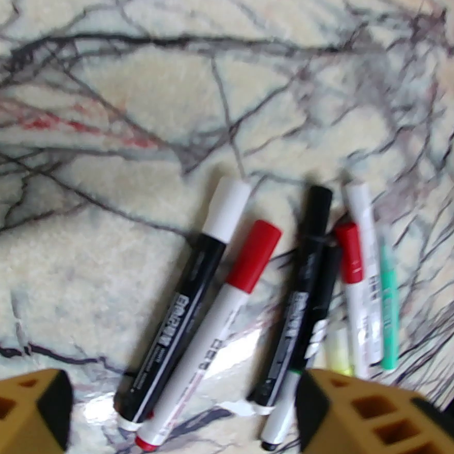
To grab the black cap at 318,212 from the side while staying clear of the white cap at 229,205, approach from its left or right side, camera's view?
right
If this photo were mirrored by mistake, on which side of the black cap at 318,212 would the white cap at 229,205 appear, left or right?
right
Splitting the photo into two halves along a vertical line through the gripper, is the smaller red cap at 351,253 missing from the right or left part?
left
